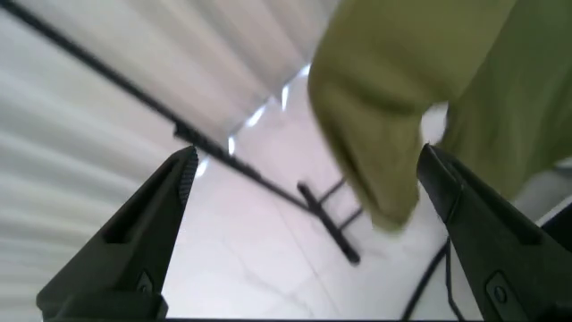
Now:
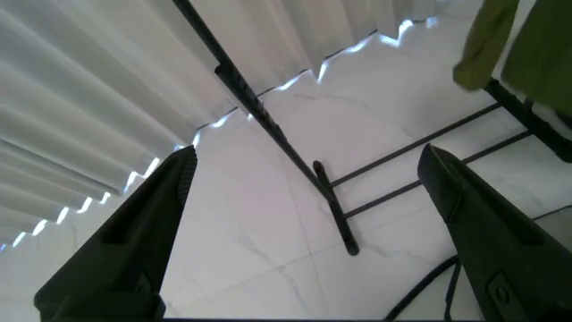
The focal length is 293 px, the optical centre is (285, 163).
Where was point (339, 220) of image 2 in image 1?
[334, 234]
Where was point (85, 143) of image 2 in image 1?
[74, 223]
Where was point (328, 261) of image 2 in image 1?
[334, 277]
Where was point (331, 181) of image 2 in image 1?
[317, 198]
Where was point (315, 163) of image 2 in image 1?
[299, 183]
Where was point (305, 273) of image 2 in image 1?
[315, 294]
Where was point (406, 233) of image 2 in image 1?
[399, 230]
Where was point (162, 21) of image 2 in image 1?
[121, 91]
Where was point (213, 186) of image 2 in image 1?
[208, 232]
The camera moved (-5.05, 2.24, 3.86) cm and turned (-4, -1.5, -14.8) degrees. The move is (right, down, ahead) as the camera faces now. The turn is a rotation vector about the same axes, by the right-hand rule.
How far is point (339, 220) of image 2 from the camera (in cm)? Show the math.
In image 1: (334, 234)
Lens distortion: small
With the camera's turn undone = (334, 234) rotated by (4, 1.5, 14.8) degrees = (324, 224)
Shift in x = 324 - 339 = -15 px
Pixels from centre = 324 - 285 = 39 px
Depth = (focal length * move right - pixels from centre * move ahead) / shift = (293 * (-5.05) - 39 * 3.86) / (-15) = (-1479.65 - 150.54) / (-15) = -1630.19 / (-15) = 108.7 cm
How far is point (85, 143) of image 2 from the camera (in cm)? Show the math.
In image 1: (74, 223)
Lens distortion: small
With the camera's turn undone = (74, 223) rotated by (4, 1.5, 14.8) degrees = (81, 148)
Shift in y = 148 - 143 = 5 px, too small to triangulate
Estimated depth ≈ 140.4 cm
